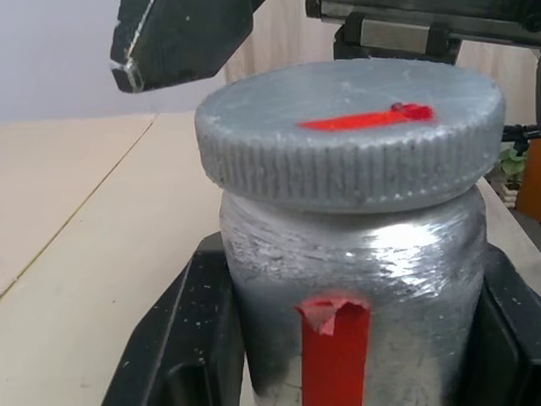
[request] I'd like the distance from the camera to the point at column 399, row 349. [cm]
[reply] Roughly 6.2 cm.
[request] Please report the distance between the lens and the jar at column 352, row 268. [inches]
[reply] Roughly 2.3 in.
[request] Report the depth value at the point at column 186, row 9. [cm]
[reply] Roughly 7.5 cm.
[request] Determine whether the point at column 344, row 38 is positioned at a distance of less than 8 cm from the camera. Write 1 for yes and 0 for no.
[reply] 0
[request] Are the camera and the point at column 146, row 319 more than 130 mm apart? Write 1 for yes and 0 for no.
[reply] 0
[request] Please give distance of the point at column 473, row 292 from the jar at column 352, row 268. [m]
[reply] Roughly 0.021 m.
